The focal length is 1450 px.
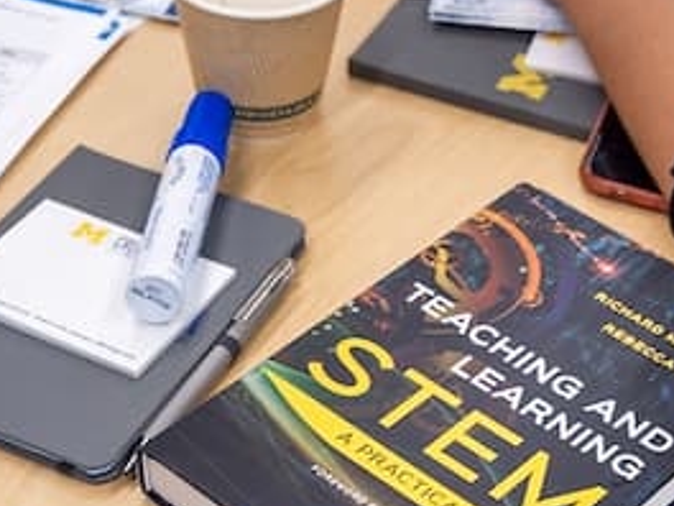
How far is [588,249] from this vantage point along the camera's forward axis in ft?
2.42

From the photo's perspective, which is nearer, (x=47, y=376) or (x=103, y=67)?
(x=47, y=376)

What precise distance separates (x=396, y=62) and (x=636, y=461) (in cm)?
32

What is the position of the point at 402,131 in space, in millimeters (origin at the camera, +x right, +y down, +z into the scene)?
(37, -69, 828)

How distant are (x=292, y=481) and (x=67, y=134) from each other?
296mm

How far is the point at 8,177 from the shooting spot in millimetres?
793

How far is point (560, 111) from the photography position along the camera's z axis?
83 centimetres

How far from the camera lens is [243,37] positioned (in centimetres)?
77

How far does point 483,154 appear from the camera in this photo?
812 mm

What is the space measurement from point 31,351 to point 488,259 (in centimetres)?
23

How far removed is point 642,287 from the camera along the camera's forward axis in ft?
2.35

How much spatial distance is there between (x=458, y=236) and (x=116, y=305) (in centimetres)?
18

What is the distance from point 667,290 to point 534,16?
237 millimetres

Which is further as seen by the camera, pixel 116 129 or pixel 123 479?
pixel 116 129

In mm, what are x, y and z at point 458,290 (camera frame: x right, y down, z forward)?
(59, 18, 707)

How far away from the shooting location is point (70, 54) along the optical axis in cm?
87

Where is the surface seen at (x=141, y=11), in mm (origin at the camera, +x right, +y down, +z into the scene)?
(-121, -150, 902)

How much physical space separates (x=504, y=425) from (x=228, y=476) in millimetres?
125

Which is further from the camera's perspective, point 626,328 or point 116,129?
point 116,129

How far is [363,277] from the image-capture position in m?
0.74

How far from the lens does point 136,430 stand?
65cm
